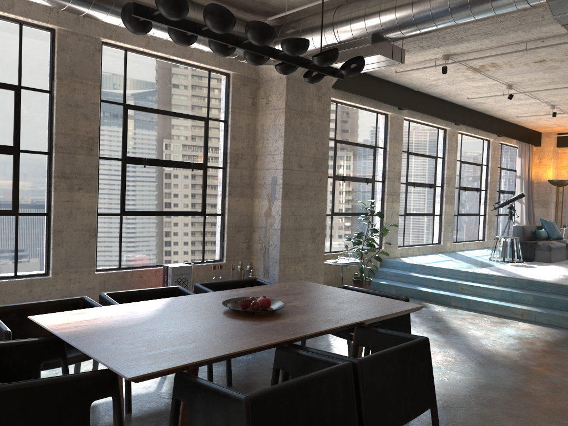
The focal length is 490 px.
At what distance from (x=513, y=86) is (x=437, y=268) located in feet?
11.7

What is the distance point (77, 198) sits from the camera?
5.21 metres

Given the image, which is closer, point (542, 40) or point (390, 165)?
point (542, 40)

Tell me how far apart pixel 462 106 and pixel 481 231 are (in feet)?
11.1

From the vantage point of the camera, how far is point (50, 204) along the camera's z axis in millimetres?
5064

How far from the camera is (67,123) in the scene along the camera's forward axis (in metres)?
5.10

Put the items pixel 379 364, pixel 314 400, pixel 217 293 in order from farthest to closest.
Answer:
pixel 217 293, pixel 379 364, pixel 314 400

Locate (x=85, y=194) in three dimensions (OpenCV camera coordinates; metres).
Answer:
(-2.12, -0.20, 5.26)

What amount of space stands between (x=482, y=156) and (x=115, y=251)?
9.60 meters

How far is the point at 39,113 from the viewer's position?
4968 millimetres

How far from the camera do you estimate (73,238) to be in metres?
5.20

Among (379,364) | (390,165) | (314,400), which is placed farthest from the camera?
(390,165)

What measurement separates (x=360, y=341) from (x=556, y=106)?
938cm

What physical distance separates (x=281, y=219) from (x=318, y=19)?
2.52 metres

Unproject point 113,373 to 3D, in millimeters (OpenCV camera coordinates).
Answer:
(-802, 755, 2312)

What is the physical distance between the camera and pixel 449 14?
4389 millimetres

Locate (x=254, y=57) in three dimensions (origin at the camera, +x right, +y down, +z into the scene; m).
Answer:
(-0.21, -1.10, 3.48)

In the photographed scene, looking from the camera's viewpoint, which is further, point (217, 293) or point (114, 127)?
point (114, 127)

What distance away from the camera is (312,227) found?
6.96 meters

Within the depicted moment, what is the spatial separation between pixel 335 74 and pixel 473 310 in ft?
15.4

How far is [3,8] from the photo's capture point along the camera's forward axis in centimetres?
458

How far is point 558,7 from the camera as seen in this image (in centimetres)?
381
